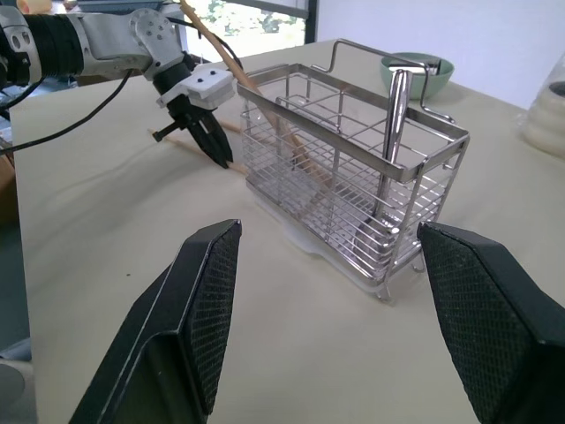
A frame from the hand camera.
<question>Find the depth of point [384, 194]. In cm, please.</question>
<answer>I'd estimate 26.8 cm.</answer>
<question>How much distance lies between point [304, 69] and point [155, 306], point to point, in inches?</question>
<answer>They're about 13.0 in apart.</answer>
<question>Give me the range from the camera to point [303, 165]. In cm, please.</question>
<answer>Its depth is about 33.8 cm.</answer>
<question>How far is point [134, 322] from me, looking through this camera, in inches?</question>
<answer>Roughly 2.4 in.</answer>
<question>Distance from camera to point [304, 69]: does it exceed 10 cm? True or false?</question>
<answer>true</answer>
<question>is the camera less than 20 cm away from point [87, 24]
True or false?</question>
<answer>false</answer>
